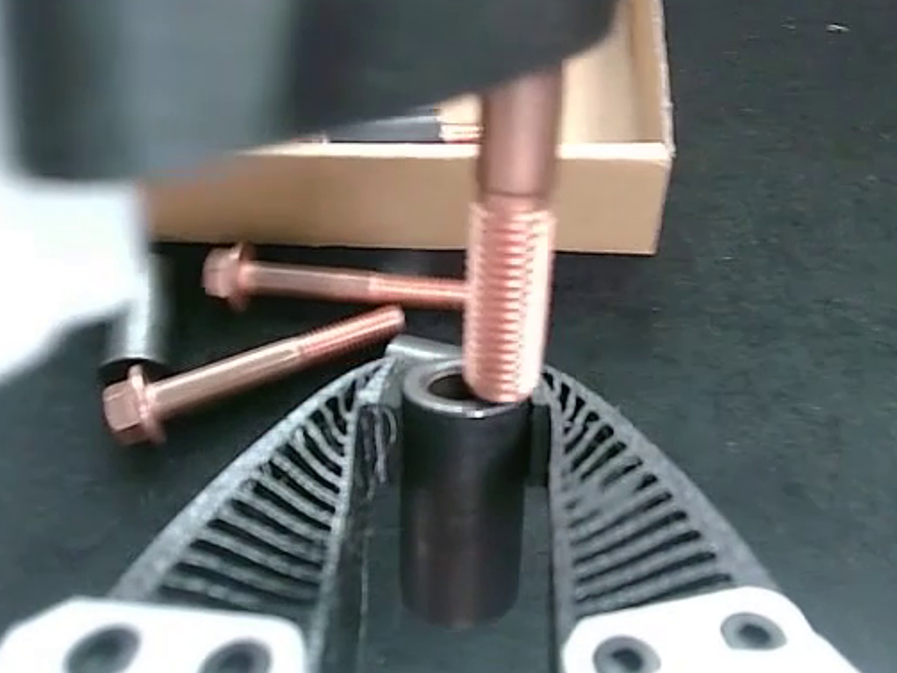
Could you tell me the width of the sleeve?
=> It measures about 19 millimeters.
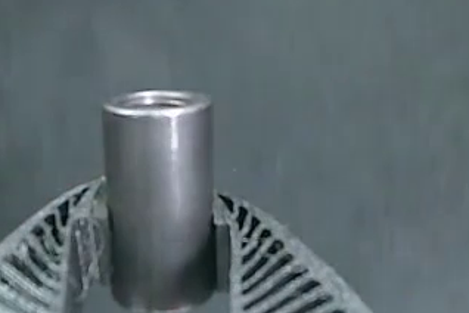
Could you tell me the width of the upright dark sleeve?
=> It measures about 19 millimeters.
